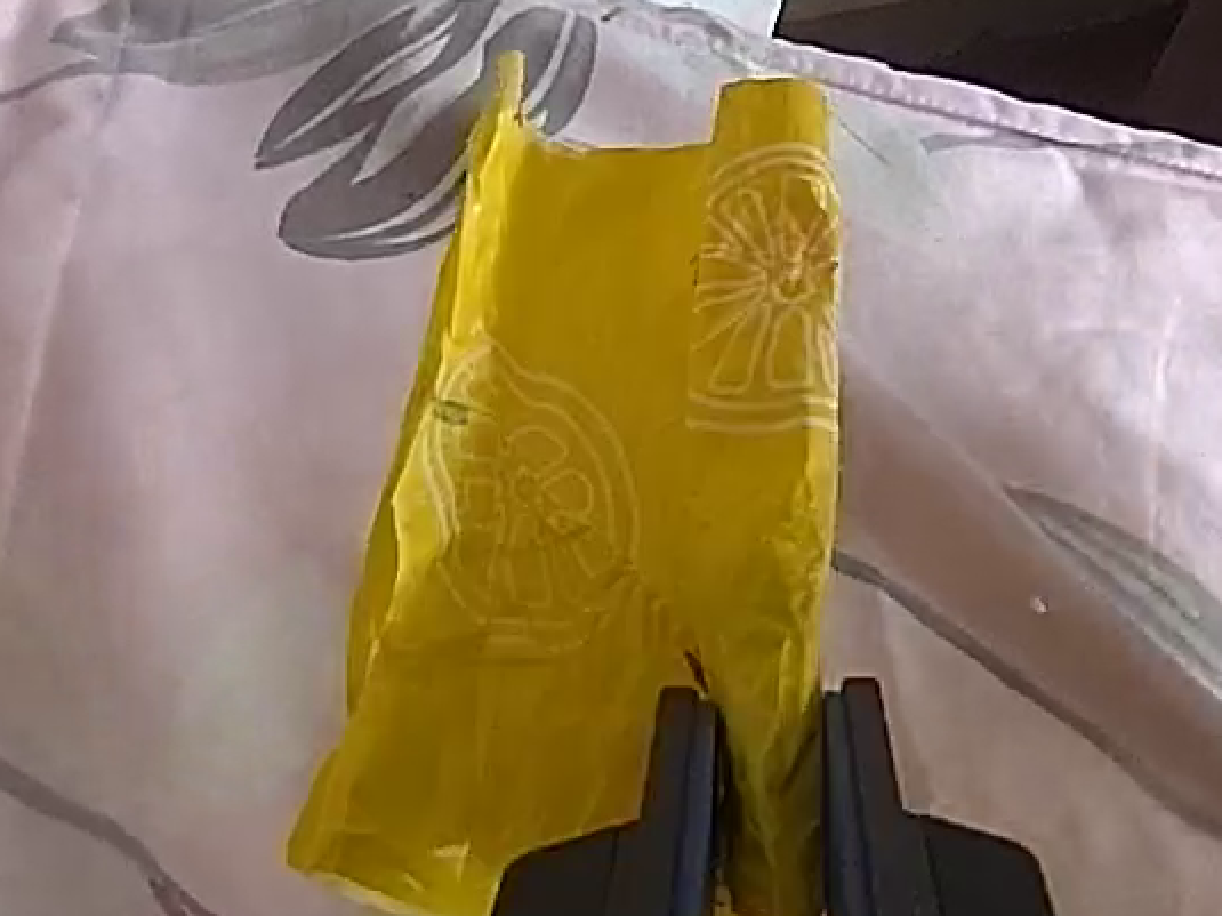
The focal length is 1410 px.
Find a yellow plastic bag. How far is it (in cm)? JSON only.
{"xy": [613, 480], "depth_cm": 13.6}
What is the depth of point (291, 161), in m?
0.263
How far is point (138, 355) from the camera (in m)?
0.214
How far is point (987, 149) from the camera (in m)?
0.316
